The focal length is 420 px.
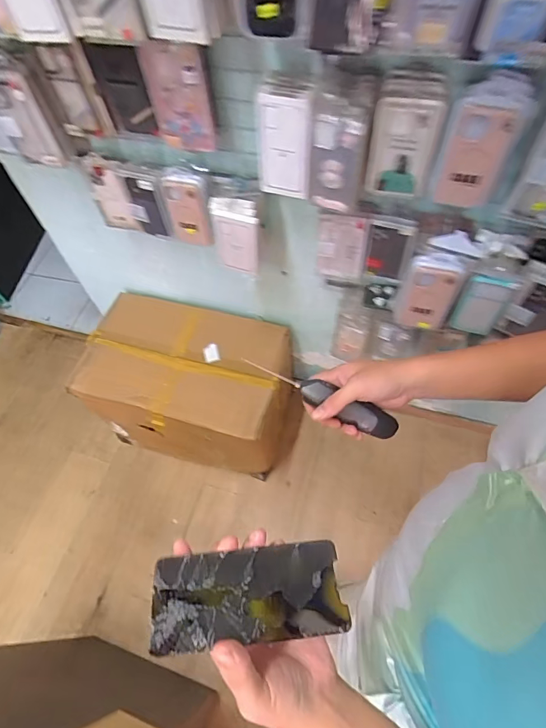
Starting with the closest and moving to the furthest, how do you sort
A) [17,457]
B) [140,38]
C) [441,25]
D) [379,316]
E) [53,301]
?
[441,25], [140,38], [379,316], [17,457], [53,301]

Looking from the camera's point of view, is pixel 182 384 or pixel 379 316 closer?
pixel 379 316

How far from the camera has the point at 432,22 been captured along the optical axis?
1.715 ft

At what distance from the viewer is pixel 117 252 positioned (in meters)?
1.302

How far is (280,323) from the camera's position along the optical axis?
1.366 metres

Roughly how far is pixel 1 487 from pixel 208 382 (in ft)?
3.114

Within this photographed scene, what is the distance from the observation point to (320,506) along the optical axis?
4.976ft

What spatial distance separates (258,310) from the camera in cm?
132.6

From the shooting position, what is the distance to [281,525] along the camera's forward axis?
1470 mm

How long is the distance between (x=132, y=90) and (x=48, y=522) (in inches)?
56.09

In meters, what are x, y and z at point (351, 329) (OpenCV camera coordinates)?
(0.200, -0.089, 1.066)

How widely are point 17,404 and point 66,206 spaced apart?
1007mm

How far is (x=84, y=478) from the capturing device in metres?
1.581

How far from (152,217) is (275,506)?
1.049 m

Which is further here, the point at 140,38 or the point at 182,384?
the point at 182,384

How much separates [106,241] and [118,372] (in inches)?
15.66

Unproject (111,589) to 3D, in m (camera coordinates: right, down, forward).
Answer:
(-0.529, 0.737, 1.366)

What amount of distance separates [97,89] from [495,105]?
695 millimetres

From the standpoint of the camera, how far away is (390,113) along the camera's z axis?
628 mm

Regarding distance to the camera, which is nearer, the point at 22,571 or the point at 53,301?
the point at 22,571

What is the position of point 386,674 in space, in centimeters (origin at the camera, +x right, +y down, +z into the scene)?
(14.2, 38.8, 52.3)

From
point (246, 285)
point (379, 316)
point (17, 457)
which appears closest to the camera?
point (379, 316)

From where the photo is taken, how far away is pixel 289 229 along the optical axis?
98.7cm
